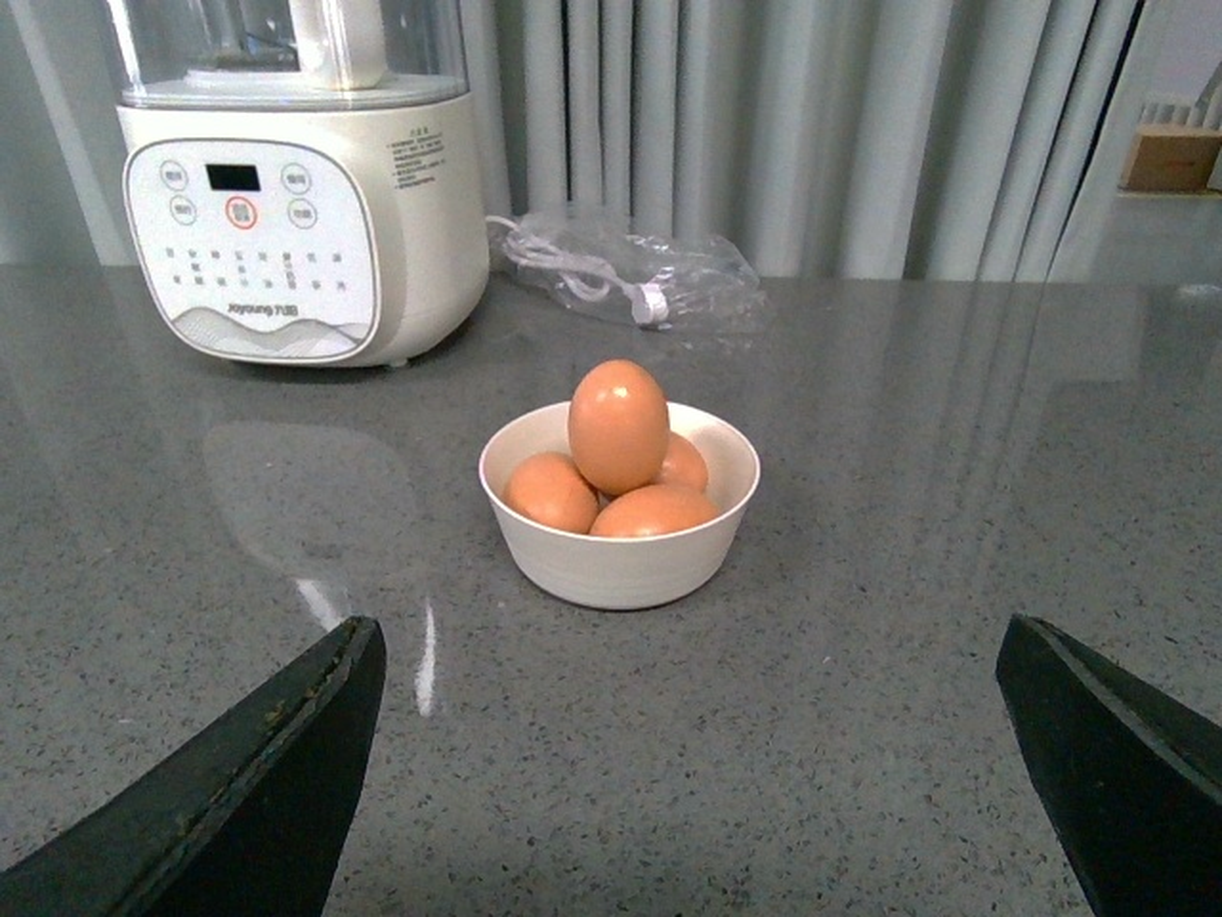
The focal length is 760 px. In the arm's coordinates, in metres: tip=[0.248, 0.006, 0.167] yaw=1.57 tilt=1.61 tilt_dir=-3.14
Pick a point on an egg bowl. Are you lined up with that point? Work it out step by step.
Egg bowl: at (619, 554)
Spot straight below the gripper: below the image
Error right in the image ≈ -0.008 m
Error up in the image ≈ 0.152 m
Image right, in the arm's axes = (cos(yaw), sin(yaw)) = (cos(1.57), sin(1.57)) = (0.001, 1.000)
Image up, in the arm's axes = (-sin(yaw), cos(yaw)) = (-1.000, 0.001)
Move = error right × image right + error up × image up = -0.008 × (0.001, 1.000) + 0.152 × (-1.000, 0.001) = (-0.152, -0.008) m
Goal = tip + move = (0.248, 0.006) + (-0.152, -0.008) = (0.096, -0.002) m
Distance to move = √((-0.152)² + (-0.008)²) = 0.152 m
Lined up (within 0.02 m)? 0.152 ≥ 0.02, so no
